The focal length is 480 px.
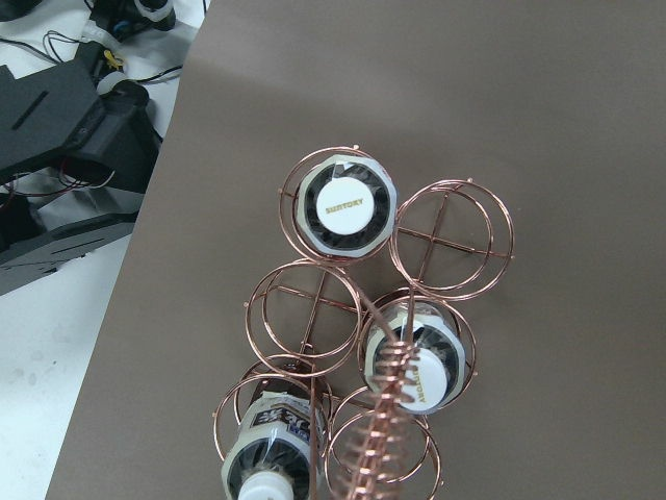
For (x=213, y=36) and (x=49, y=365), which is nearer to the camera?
(x=213, y=36)

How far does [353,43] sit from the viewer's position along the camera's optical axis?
435mm

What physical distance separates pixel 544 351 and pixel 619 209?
14.4 centimetres

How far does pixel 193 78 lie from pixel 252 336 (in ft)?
0.801

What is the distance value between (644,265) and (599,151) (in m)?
0.110

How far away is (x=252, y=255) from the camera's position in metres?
0.450

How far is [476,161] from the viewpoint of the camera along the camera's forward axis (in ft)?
1.432

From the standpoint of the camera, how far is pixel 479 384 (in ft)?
1.469

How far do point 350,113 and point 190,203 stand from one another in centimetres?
16.8

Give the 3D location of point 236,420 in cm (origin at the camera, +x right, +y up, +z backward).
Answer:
(-9.1, -15.8, -45.6)

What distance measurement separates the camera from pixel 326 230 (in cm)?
30.5

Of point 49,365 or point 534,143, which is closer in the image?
point 534,143

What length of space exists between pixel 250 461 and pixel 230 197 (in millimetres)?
235

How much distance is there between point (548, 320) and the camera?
44.2 centimetres

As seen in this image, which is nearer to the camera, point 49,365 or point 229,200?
point 229,200

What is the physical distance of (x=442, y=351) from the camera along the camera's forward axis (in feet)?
1.045

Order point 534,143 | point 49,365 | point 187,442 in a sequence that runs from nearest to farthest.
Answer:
point 534,143
point 187,442
point 49,365

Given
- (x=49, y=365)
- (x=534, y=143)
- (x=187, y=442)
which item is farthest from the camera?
(x=49, y=365)

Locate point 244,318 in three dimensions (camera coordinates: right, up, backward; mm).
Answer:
(-84, -61, -454)

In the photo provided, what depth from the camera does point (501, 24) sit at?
429mm

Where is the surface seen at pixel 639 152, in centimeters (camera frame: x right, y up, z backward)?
(27.3, 8.9, -43.0)

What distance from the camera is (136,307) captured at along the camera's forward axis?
1.498 ft

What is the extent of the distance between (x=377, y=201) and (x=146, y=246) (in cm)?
25.3
